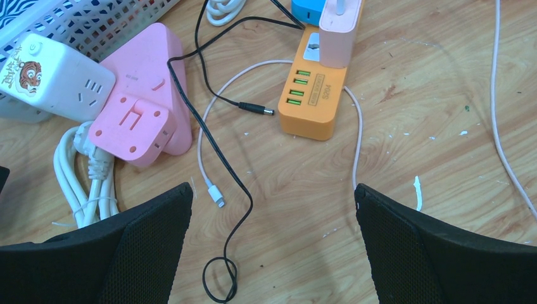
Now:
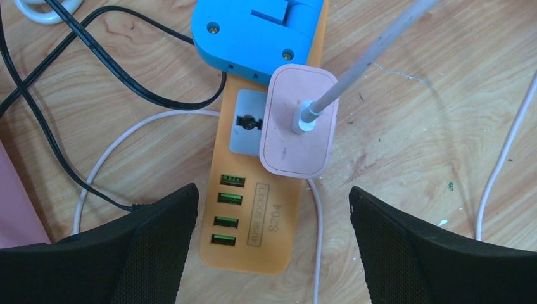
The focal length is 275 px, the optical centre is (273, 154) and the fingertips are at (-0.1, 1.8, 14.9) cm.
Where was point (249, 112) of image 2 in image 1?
[316, 42]
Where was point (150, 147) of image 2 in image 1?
[255, 79]
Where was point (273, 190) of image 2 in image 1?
[327, 78]
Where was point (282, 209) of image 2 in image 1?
[331, 88]
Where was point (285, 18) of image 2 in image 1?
out of view
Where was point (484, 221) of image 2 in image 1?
[502, 134]
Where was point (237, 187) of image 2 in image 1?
[306, 75]
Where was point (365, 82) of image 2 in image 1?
[393, 47]
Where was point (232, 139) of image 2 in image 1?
[305, 53]
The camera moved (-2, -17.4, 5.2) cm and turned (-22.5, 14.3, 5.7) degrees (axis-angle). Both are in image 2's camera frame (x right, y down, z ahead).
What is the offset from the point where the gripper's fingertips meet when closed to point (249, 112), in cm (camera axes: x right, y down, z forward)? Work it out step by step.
Same point in image 1: (316, 42)
Lens distortion: small
Without the rotation = (316, 42) rotated by (22.5, -14.3, -5.7) degrees = (227, -119)
Disparity in y = -119 - 112 = -231 px
Pixels from centre = -119 - 154 = -273 px
Depth = (focal length * move down - pixels from centre * move ahead) / disparity = (275 * (-17.4) - (-273) * 5.2) / (-231) = (-4785 - (-1419.6)) / (-231) = -3365.4 / (-231) = 14.6 cm
Right of the camera = (x - centre x) * depth / focal length = (249 - 273) * 14.6 / 275 = -1.3 cm
Down from the camera = (y - centre y) * depth / focal length = (112 - 154) * 14.6 / 275 = -2.2 cm
From the fingertips = (right, down, depth) - fingertips = (-1.3, -2.2, 14.6) - (-0.1, 1.8, 14.9) = (-1.2, -4.0, -0.3) cm
Would closing now pinch that exact spot? no
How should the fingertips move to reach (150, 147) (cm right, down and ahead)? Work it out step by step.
Same point in image 1: (255, 79)
Lens distortion: small
Without the rotation = (255, 79) rotated by (22.5, -14.3, -5.7) degrees = (154, -62)
Disparity in y = -62 - 147 = -209 px
Pixels from centre = -62 - 154 = -216 px
Depth = (focal length * move down - pixels from centre * move ahead) / disparity = (275 * (-17.4) - (-216) * 5.2) / (-209) = (-4785 - (-1123.2)) / (-209) = -3661.8 / (-209) = 17.5 cm
Right of the camera = (x - centre x) * depth / focal length = (150 - 273) * 17.5 / 275 = -7.8 cm
Down from the camera = (y - centre y) * depth / focal length = (147 - 154) * 17.5 / 275 = -0.4 cm
From the fingertips = (right, down, depth) - fingertips = (-7.8, -0.4, 17.5) - (-0.1, 1.8, 14.9) = (-7.7, -2.2, 2.6) cm
Would closing now pinch that exact spot? no
